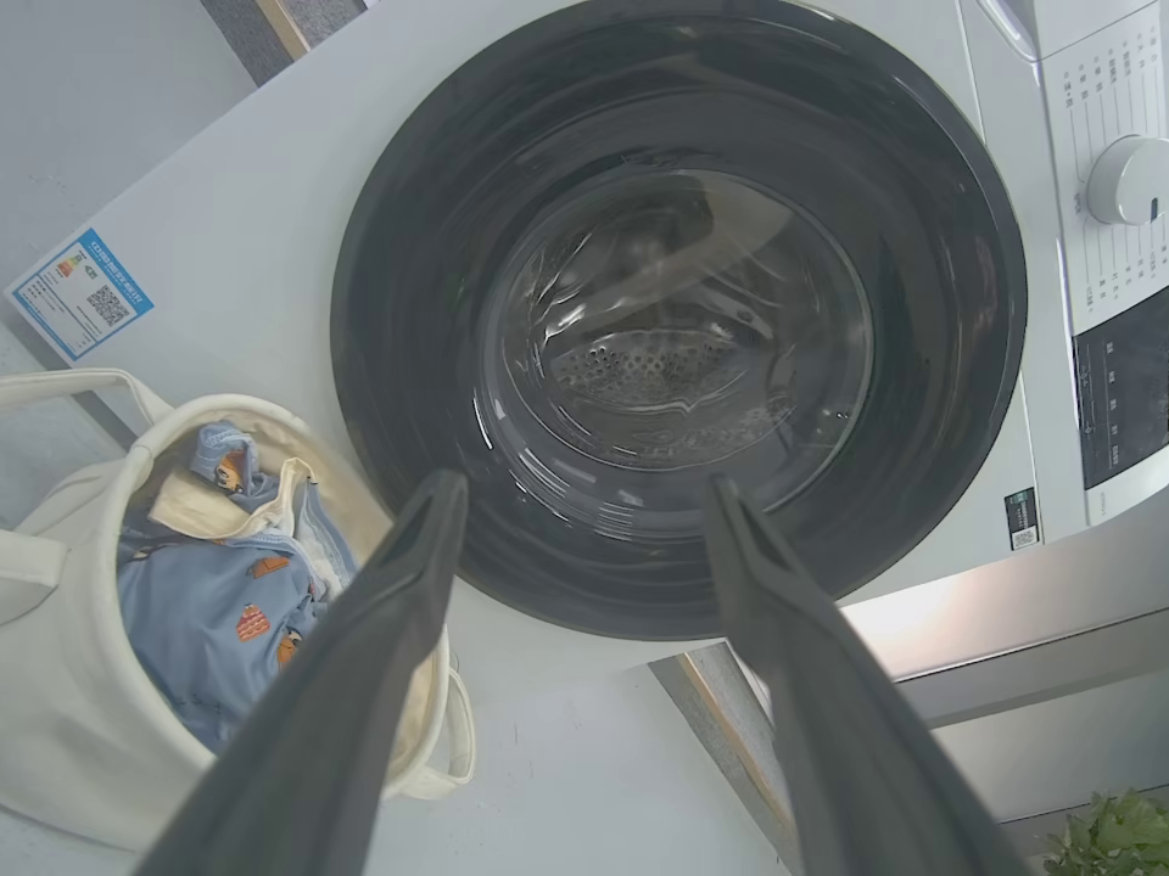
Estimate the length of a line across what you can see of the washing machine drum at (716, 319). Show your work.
Real span ≈ 46.8 cm
Opposite edges: (333, 319), (1023, 319)
Span in the image = 1023 - 333 = 690 px
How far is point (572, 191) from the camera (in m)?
0.41
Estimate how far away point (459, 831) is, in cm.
76.4
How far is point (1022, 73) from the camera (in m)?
0.36
